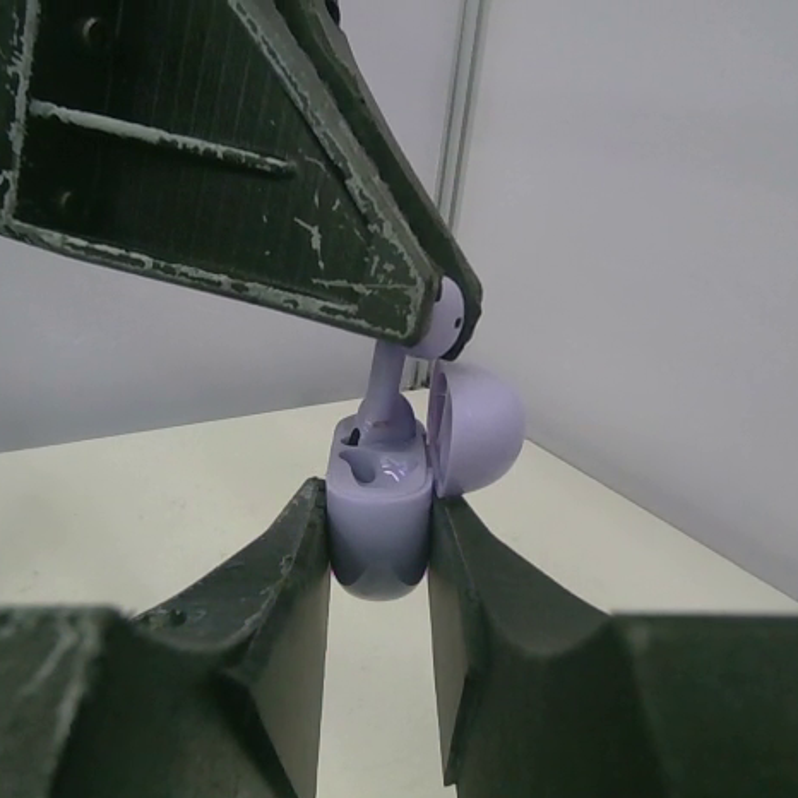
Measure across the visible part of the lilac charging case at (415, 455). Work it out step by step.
Actual span ≈ 4.6 cm
Edge pixels: (333, 560), (484, 370)
Span in pixels = √((484 − 333)² + (560 − 370)²) = 243 px
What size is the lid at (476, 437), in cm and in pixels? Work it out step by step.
Actual span ≈ 2.4 cm
Edge pixels: (476, 367), (476, 488)
Span in pixels = 488 − 367 = 121 px
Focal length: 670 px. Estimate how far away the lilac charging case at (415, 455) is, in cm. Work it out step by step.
Depth = focal length × actual span ÷ span in pixels = 670 × 4.6 ÷ 243 = 12.7 cm
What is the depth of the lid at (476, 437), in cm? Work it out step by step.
Depth = focal length × actual span ÷ span in pixels = 670 × 2.4 ÷ 121 = 13.3 cm
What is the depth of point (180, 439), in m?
0.755
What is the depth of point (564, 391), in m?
0.826
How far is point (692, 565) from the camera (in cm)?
63.4
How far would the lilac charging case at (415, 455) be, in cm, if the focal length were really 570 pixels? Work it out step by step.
Depth = focal length × actual span ÷ span in pixels = 570 × 4.6 ÷ 243 = 10.8 cm
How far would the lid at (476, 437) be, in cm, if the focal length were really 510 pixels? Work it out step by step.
Depth = focal length × actual span ÷ span in pixels = 510 × 2.4 ÷ 121 = 10.1 cm
